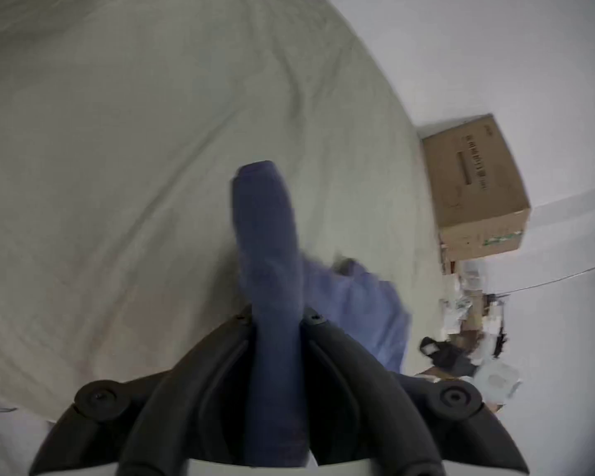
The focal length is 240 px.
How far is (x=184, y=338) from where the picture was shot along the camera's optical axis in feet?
0.509

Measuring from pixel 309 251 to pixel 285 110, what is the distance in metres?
0.180

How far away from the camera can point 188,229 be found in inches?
6.59

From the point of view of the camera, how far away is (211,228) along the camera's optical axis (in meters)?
0.183

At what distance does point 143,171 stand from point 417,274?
677 mm

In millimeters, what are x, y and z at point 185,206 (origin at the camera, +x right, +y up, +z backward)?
(-86, 23, -166)

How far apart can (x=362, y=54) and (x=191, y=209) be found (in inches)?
33.75

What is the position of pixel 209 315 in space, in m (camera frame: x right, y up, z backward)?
(-0.068, -0.063, -0.173)

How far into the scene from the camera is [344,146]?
14.73 inches

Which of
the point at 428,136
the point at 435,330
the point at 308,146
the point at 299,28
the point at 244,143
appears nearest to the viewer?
the point at 244,143

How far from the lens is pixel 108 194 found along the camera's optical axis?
12.2cm

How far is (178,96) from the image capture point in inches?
6.39

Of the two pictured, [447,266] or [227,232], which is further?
[447,266]

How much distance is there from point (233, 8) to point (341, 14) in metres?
0.753

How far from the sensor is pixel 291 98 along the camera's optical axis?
0.924 ft

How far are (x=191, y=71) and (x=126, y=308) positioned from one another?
0.214m

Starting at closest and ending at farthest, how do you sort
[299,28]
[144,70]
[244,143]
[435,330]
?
[144,70] → [244,143] → [299,28] → [435,330]

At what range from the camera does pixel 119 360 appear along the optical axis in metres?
0.116

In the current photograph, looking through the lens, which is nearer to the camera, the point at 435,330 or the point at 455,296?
the point at 435,330

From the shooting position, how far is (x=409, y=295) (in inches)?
21.17

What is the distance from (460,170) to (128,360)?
135.9cm

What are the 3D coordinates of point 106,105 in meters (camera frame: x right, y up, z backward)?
(-0.142, 0.095, -0.116)

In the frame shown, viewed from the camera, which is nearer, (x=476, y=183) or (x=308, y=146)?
(x=308, y=146)
